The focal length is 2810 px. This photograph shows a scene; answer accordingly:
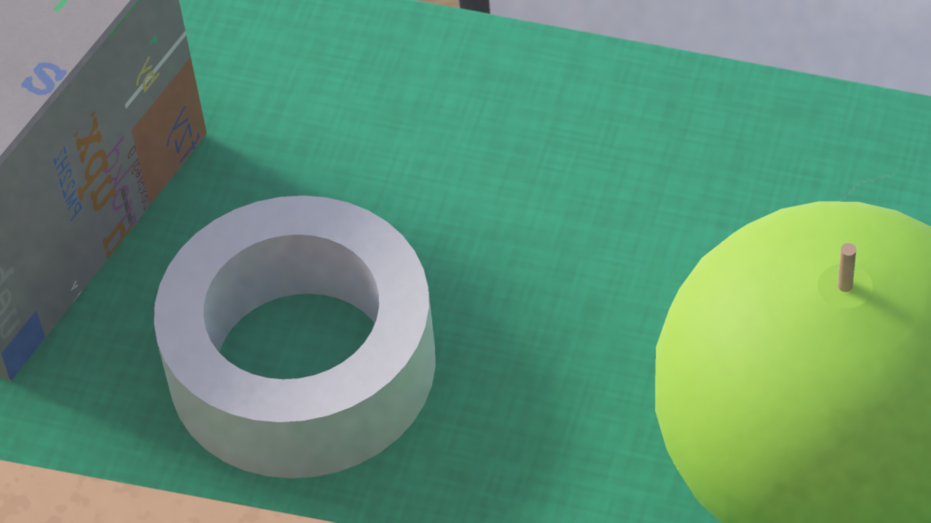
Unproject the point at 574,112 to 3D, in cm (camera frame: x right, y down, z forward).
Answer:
(2.1, -2.9, 55.5)

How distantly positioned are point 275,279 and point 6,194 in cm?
5.8

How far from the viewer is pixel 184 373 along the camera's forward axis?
50.1 cm

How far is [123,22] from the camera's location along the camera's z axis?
0.508 metres

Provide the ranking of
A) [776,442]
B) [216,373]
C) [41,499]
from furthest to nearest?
[216,373]
[776,442]
[41,499]

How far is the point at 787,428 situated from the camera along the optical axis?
1.487ft

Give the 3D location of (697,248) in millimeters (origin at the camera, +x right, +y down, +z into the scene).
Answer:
(44, -2, 534)

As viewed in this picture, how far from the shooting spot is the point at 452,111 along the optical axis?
557 millimetres

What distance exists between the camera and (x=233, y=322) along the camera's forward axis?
529mm

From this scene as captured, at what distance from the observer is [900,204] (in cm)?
53.8

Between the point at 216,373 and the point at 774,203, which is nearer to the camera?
the point at 216,373

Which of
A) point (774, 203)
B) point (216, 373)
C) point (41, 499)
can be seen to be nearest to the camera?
point (41, 499)

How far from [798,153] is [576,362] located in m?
0.065

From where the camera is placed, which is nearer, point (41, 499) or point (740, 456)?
point (41, 499)

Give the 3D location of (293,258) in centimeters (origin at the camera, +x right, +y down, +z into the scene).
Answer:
(-3.2, -0.1, 52.4)

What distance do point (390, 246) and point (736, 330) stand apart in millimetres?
82

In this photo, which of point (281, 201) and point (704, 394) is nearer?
point (704, 394)

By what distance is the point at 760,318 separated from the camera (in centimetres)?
45.8

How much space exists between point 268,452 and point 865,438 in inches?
4.42

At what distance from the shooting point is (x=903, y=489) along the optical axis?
456 millimetres

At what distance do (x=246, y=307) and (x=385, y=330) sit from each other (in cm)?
3.7

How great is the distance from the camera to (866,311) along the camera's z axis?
1.493ft
